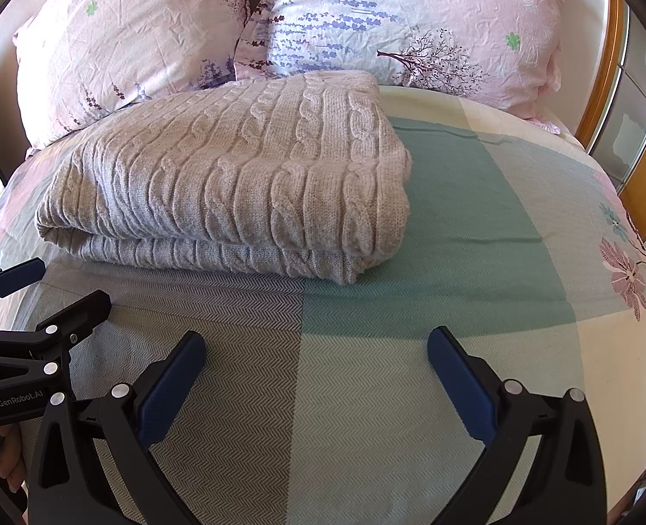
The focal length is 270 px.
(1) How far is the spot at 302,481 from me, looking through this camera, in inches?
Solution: 3.6 inches
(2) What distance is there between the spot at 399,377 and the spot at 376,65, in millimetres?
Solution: 325 millimetres
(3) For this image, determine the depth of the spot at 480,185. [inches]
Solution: 7.0 inches
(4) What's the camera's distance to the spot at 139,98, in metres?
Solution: 0.248 metres
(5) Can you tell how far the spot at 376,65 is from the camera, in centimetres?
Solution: 25.3 centimetres
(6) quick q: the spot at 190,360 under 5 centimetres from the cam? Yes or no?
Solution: No
